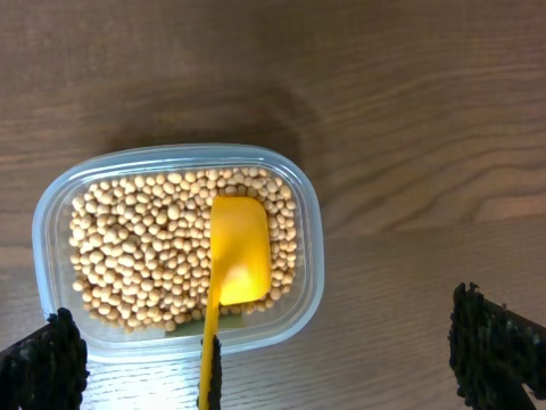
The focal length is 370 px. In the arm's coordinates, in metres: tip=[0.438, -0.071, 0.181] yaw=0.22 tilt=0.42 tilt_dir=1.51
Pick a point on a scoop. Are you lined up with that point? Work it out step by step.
Scoop: pixel (240, 235)
Going straight down, the gripper lands at: (229, 260)
Gap right in the image ~ 0.006 m
Gap up in the image ~ 0.014 m
Image right, in the arm's axes = (cos(yaw), sin(yaw)) = (cos(0.22), sin(0.22)) = (0.976, 0.218)
Image up, in the arm's axes = (-sin(yaw), cos(yaw)) = (-0.218, 0.976)
Move = gap right * image right + gap up * image up = 0.006 * (0.976, 0.218) + 0.014 * (-0.218, 0.976) = (0.003, 0.015) m
New position = tip + move = (0.438, -0.071) + (0.003, 0.015) = (0.441, -0.056) m
Length of the move = sqrt(0.003**2 + 0.015**2) = 0.015 m
Lined up (within 0.02 m)? 0.015 < 0.02, so yes
